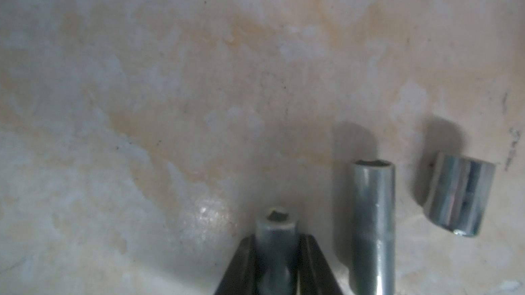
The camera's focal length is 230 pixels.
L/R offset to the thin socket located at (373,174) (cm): 3.2 to the right
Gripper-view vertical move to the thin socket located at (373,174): up
